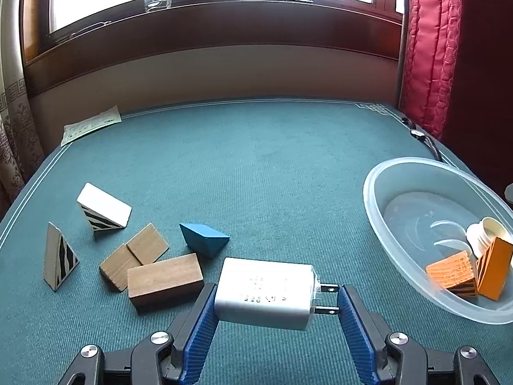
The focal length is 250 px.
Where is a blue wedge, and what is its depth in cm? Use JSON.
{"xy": [204, 238], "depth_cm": 18.5}
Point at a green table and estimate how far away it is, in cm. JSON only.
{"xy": [277, 174], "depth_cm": 29.3}
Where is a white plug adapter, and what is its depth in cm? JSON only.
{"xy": [265, 299], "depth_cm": 10.4}
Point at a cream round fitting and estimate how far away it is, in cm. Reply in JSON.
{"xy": [486, 233], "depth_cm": 21.6}
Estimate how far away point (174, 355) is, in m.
0.069
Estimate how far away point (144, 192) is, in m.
0.259
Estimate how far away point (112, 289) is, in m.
0.170
